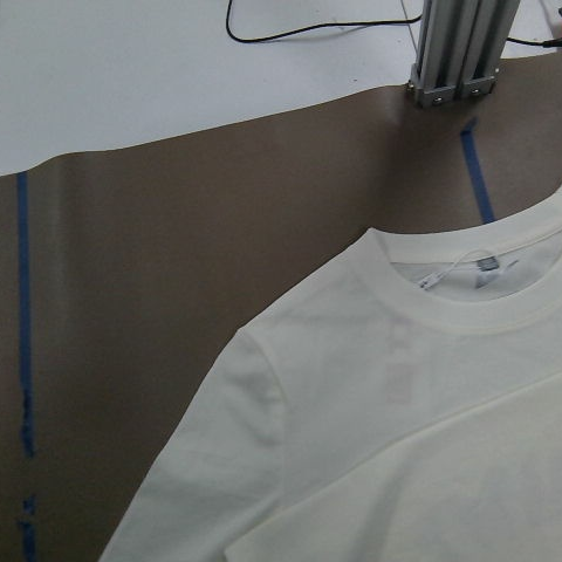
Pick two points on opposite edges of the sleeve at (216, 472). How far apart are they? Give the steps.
Actual size ≈ 9.5 cm
Opposite edges: (168, 443), (274, 508)
Apparent size = √((274 - 168)² + (508 - 443)²) = 124 px
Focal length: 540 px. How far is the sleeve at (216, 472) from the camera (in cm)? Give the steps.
Distance = focal length · actual size / apparent size = 540 · 9.5 / 124 = 41.4 cm
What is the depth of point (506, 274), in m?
0.429
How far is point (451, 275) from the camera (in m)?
0.433
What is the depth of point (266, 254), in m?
0.455
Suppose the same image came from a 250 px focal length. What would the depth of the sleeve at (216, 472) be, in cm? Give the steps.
Distance = focal length · actual size / apparent size = 250 · 9.5 / 124 = 19.2 cm
